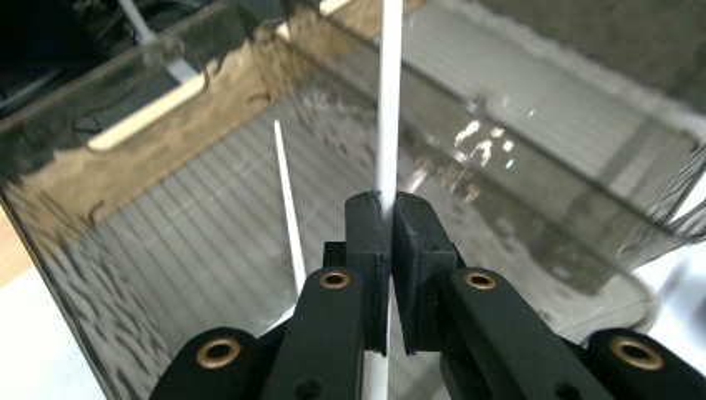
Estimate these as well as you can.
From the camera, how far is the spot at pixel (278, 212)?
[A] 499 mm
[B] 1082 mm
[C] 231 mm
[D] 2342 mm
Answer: C
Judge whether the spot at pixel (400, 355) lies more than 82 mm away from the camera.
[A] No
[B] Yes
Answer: B
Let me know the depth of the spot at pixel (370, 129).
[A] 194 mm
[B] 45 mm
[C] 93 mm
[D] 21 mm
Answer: A
